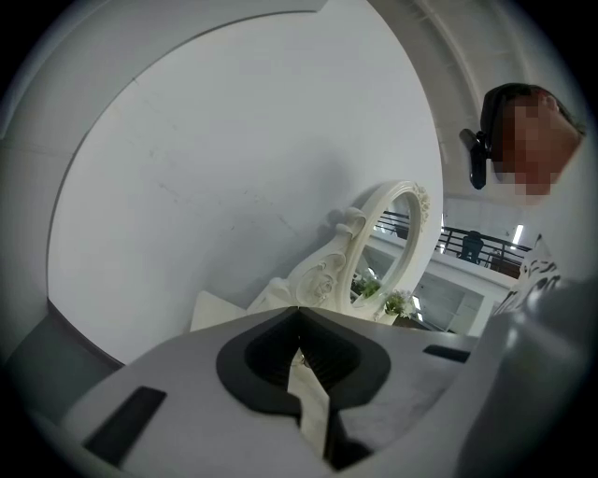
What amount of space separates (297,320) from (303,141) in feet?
1.374

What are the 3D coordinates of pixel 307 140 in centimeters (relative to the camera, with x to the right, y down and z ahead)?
(2.9, -28.2, 35.1)

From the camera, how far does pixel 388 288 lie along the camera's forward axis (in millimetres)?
642

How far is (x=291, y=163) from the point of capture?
0.352 meters

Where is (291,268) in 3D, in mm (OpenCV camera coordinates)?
(-17, 88, 423)

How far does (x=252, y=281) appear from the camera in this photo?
38.0 cm

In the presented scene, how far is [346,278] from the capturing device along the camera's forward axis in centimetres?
41.3

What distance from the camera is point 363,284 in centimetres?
68.2

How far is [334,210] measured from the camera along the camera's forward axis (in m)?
0.439

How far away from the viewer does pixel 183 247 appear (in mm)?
288

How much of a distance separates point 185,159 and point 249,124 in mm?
176

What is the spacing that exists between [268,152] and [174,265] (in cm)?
37.3

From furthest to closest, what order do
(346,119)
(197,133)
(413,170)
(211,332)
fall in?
(413,170), (346,119), (197,133), (211,332)

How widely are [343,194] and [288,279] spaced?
318mm

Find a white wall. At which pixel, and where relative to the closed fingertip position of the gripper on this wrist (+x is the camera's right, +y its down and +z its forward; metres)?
(234, 168), offset (-0.159, -0.224, 0.189)

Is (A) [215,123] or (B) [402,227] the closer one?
(A) [215,123]

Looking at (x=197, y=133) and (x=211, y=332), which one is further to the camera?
(x=197, y=133)

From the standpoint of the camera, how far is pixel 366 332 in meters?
0.068
